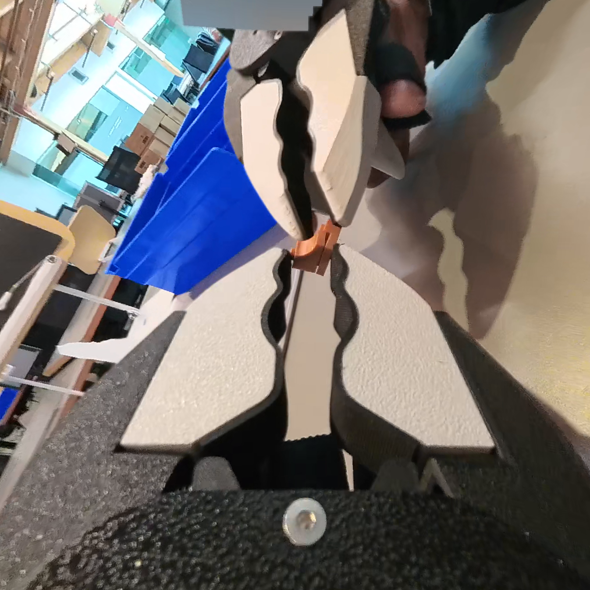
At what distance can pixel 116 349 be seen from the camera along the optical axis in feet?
1.562

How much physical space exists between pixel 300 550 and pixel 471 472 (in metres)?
0.031

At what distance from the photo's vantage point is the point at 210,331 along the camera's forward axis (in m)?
0.089

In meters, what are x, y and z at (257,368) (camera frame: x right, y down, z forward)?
(-0.008, 0.016, 0.078)

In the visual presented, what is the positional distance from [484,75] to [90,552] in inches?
11.98

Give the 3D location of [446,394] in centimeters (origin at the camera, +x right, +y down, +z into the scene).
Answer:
(3.1, 2.0, 7.1)

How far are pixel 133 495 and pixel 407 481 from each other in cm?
4.3

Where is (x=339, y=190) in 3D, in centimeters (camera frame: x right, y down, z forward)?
(1.7, -4.0, 12.9)

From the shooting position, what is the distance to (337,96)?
0.134 m

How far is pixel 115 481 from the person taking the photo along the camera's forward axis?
6.0cm

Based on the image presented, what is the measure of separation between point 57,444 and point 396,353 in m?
0.068

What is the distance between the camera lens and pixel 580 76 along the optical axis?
0.571ft

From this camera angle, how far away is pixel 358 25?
0.134 m

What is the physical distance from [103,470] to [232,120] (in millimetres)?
172

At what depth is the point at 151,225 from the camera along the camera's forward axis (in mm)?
390

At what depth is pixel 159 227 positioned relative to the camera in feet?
1.295

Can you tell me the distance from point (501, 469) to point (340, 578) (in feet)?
0.107

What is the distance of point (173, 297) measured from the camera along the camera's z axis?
54.3cm
